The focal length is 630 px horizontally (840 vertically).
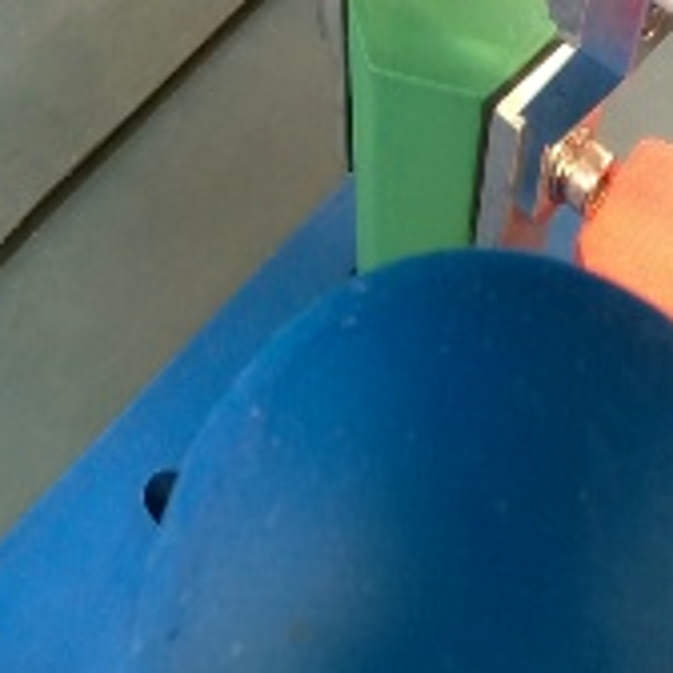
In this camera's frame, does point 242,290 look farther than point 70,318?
No

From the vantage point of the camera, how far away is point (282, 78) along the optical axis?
12.01 inches

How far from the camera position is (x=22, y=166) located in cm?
27.1

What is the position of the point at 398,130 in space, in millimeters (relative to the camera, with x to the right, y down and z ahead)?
(11, -28, 114)

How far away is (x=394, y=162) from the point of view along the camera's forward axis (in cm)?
11.8

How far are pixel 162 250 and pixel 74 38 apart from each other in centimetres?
8.7

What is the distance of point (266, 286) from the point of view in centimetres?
17.9

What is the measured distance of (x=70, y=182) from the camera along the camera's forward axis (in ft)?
0.929

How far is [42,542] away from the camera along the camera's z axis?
15.5 centimetres

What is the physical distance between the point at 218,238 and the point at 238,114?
0.194ft

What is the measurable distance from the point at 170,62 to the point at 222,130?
0.131 ft

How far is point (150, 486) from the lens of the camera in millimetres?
146

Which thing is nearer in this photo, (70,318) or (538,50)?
(538,50)

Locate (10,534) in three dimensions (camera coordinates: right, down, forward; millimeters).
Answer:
(-76, 35, 153)

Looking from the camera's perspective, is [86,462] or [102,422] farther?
[102,422]

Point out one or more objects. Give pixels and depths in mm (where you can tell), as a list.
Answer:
- thick blue cylinder (494,570)
- peg (434,110): 109 mm

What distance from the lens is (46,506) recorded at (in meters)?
0.159

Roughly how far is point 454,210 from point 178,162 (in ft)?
0.642
